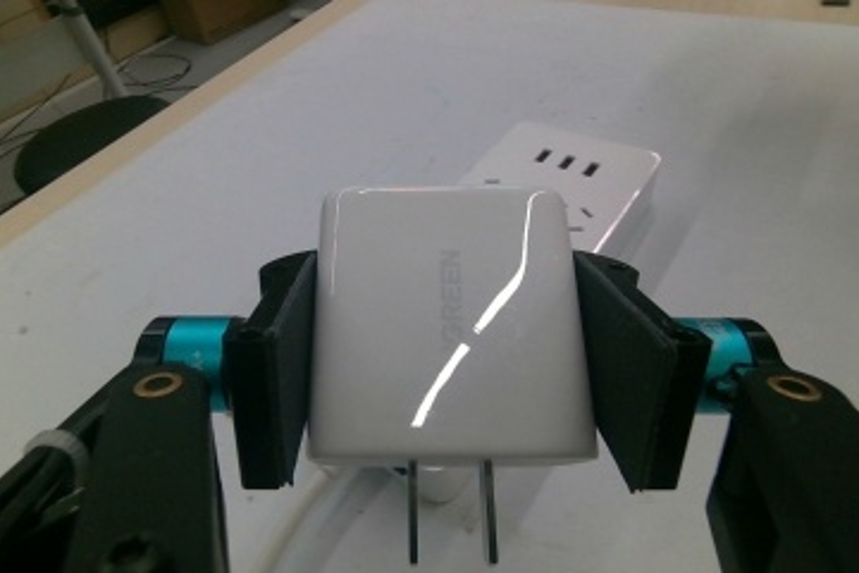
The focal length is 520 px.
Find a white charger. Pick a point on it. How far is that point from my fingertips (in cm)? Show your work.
Where the fingertips would meet: at (443, 315), depth: about 11.2 cm
White charger: at (449, 385), depth: about 8.8 cm
Forward = object depth - fingertip depth = 8.8 - 11.2 = -2.4 cm
Right of the fingertips: about -0.1 cm
Down from the fingertips: about 1.0 cm
Distance = sqrt(forward^2 + right^2 + down^2) = sqrt((-2.4)^2 + (-0.1)^2 + 1.0^2) = 2.6 cm
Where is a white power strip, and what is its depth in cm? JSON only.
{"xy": [602, 173], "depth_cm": 27.6}
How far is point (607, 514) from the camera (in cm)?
18.7
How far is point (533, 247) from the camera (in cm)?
9.7
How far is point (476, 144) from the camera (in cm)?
37.2
